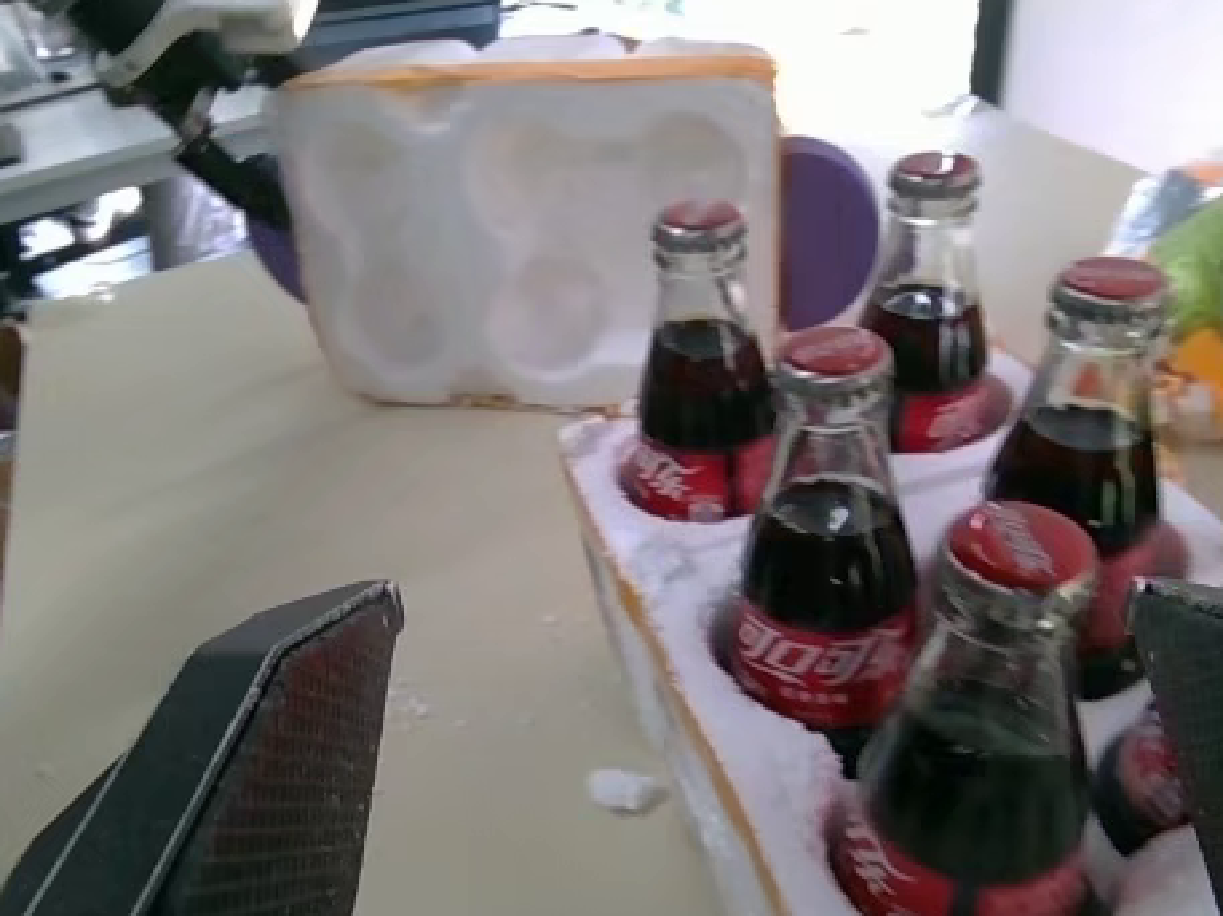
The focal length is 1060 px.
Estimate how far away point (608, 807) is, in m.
0.372
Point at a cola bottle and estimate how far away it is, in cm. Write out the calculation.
Position in the image: (694, 467)
Edge pixels: (688, 518), (731, 204)
Apparent size = sqrt((731 - 688)^2 + (518 - 204)^2) = 317 px
Physical size: about 9.8 cm
Depth = focal length * physical size / apparent size = 1060 * 9.8 / 317 = 32.8 cm
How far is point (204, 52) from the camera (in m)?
0.490
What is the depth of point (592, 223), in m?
0.511
